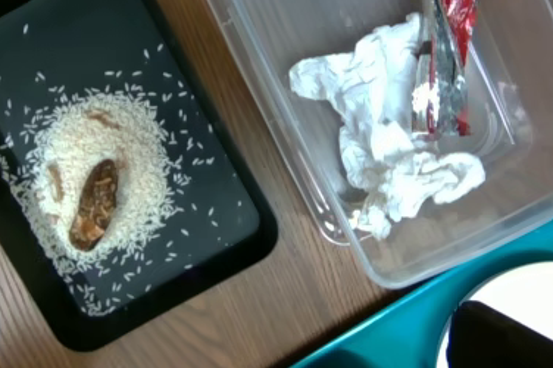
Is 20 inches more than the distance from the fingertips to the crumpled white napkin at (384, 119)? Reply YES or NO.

YES

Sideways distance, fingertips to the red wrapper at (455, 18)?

6.5 inches right, approximately.

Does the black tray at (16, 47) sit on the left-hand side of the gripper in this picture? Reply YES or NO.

YES

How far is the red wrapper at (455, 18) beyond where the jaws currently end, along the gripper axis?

10.8 inches more.

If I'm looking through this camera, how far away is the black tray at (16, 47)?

Approximately 14.7 inches.

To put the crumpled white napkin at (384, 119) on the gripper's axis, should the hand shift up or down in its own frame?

It's down in the gripper's frame.

